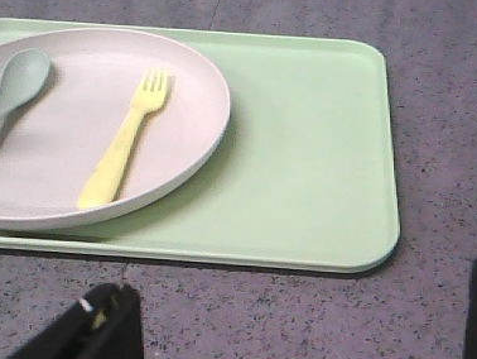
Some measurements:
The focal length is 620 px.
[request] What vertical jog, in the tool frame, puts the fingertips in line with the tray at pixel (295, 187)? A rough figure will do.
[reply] Down: 10 centimeters.
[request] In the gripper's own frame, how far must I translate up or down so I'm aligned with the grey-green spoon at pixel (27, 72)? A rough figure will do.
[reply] Down: 4 centimeters.
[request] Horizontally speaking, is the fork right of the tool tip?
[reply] No.
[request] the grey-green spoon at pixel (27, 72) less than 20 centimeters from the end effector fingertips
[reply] No.
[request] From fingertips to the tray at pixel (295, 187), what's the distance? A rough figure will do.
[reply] 31 centimeters.
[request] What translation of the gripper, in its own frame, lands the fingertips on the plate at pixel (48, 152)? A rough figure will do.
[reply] Left: 18 centimeters, then down: 8 centimeters, then forward: 32 centimeters.
